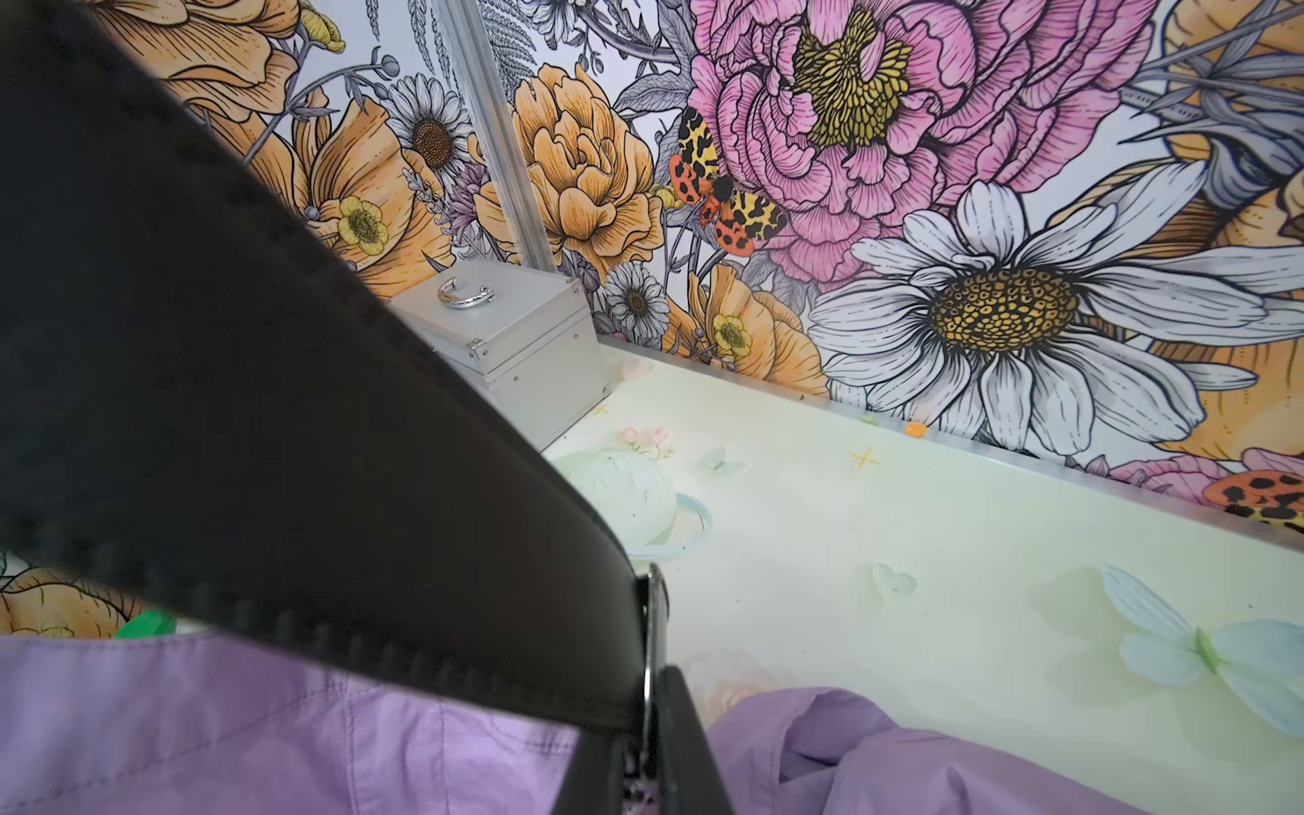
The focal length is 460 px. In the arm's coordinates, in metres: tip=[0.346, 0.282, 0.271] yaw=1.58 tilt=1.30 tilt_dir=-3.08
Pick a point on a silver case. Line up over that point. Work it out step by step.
Silver case: at (508, 331)
Going straight down, the gripper lands: below the picture
Gap right in the picture ≈ -0.174 m
Gap up in the picture ≈ 0.388 m
Picture right, in the arm's axes = (cos(yaw), sin(yaw)) = (cos(1.58), sin(1.58)) = (-0.009, 1.000)
Picture up, in the arm's axes = (-sin(yaw), cos(yaw)) = (-1.000, -0.009)
Move = gap right × picture right + gap up × picture up = -0.174 × (-0.009, 1.000) + 0.388 × (-1.000, -0.009) = (-0.386, -0.177) m
Goal = tip + move = (0.346, 0.282) + (-0.386, -0.177) = (-0.040, 0.105) m
Distance to move = √((-0.386)² + (-0.177)²) = 0.425 m
Lined up before moving (within 0.02 m)? 0.425 ≥ 0.02, so no
